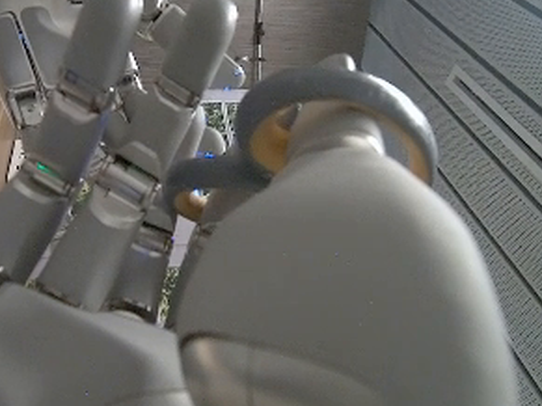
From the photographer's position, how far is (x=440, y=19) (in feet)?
6.175

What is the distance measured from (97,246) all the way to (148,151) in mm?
28

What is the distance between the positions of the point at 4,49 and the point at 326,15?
7.184 ft

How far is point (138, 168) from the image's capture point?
0.345 feet

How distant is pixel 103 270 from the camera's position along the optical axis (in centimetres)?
9.4

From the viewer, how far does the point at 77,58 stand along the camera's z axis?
0.094m

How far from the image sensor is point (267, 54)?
2177 millimetres

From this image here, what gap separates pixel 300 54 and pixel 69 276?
7.498ft

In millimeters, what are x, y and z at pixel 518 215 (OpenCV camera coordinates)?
(790, 40, 1564)

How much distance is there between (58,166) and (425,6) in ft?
7.017

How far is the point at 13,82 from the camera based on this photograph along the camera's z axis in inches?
8.96

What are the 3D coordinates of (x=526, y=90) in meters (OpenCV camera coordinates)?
(0.795, -0.333, 1.544)

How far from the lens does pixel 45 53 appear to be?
0.237 meters

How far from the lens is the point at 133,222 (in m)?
0.102

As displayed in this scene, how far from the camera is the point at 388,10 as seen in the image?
7.237 feet

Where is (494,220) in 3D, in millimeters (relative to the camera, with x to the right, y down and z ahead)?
(758, 61, 1648)
